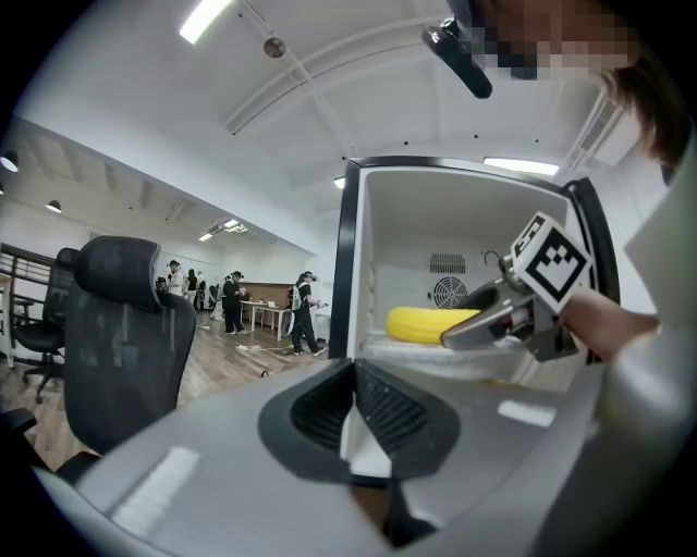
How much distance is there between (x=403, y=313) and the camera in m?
0.239

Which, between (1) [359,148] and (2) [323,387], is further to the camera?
(1) [359,148]

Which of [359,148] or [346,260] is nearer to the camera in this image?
[346,260]

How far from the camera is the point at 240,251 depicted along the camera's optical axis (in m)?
4.556

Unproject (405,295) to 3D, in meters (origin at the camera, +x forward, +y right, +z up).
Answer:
(0.370, 0.128, -0.041)

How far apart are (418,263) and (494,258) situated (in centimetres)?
20.8

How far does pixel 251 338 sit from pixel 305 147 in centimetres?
398.5

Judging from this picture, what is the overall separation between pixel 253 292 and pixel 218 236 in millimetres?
2626

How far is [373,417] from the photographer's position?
0.251 ft

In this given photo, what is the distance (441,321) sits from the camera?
0.664 feet

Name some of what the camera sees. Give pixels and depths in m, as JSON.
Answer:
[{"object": "corn", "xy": [430, 323], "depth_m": 0.209}]

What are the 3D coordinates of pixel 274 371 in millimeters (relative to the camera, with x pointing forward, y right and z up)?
(1968, -1040, -1295)

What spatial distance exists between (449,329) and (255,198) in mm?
3113

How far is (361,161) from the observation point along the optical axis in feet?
0.683

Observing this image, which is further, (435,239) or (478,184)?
(435,239)

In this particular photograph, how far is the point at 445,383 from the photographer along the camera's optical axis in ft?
0.201

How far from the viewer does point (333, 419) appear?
0.245 feet

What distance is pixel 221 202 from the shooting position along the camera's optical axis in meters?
1.861
